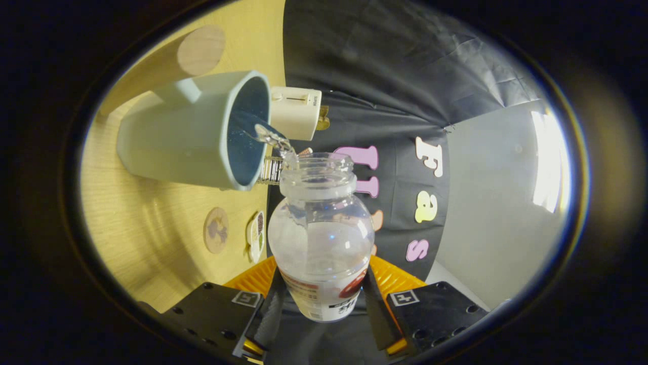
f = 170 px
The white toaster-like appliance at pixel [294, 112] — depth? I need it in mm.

368 mm

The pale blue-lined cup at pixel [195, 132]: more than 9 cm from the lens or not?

no

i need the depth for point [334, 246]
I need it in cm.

8.2 cm

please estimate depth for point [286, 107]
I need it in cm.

35.7 cm

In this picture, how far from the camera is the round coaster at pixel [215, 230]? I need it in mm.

193 mm

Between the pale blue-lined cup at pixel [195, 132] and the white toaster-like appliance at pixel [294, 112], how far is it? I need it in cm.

37.8 cm

